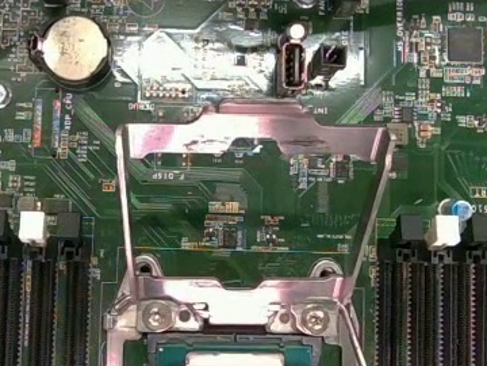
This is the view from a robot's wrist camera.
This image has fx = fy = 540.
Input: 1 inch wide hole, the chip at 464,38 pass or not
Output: Yes.
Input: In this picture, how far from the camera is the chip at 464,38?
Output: Around 17.1 centimeters.
